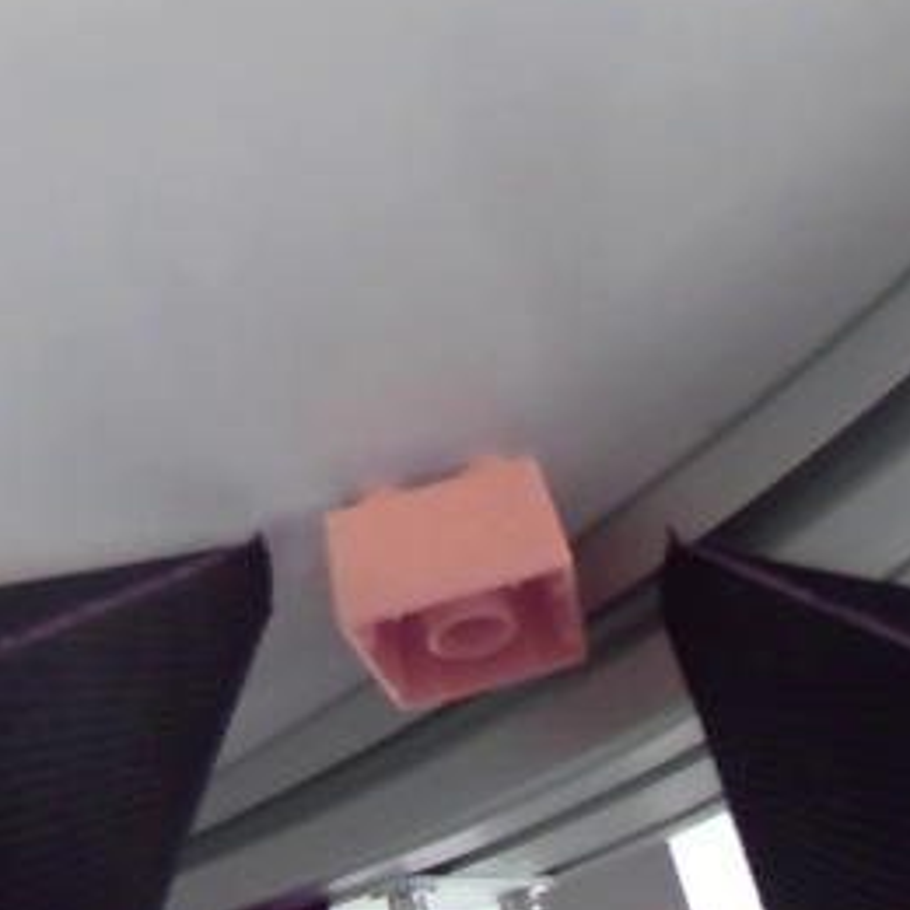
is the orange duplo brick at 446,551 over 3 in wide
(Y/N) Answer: N
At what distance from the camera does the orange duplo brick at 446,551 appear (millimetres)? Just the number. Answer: 102
